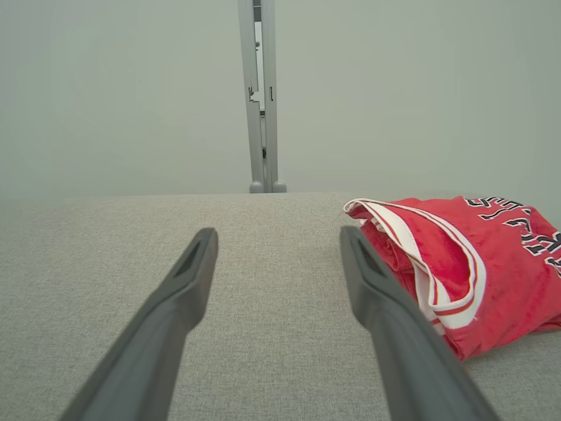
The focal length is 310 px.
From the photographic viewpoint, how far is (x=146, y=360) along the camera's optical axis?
2.43 inches

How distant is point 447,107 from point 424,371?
902 millimetres

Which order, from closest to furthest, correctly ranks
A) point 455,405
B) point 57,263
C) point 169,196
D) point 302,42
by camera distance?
point 455,405, point 57,263, point 169,196, point 302,42

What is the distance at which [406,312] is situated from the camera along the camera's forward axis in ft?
0.24

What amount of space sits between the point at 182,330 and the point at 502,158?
1.04 meters

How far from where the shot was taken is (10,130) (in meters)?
0.84

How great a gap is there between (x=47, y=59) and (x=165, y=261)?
76.4 centimetres

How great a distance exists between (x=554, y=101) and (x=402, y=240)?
2.765 ft

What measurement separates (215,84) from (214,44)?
0.302 ft

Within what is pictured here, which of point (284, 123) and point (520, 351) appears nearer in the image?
point (520, 351)

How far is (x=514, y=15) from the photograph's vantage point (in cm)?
70.7

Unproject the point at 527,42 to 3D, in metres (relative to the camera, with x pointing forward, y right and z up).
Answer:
(0.731, 0.589, 0.401)

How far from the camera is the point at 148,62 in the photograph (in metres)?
0.77

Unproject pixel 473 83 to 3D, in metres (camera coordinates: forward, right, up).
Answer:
(0.779, 0.485, 0.319)

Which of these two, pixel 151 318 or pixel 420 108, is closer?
pixel 151 318

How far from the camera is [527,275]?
262 mm

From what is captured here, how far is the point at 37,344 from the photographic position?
262 mm

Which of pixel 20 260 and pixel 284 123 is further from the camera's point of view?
pixel 284 123

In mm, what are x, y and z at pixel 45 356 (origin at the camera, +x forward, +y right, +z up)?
(252, -205, -127)

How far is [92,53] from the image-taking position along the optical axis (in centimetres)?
75.1

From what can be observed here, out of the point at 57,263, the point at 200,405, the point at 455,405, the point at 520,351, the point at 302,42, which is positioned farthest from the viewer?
the point at 302,42

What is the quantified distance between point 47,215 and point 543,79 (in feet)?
3.70

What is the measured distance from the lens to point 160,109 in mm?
821
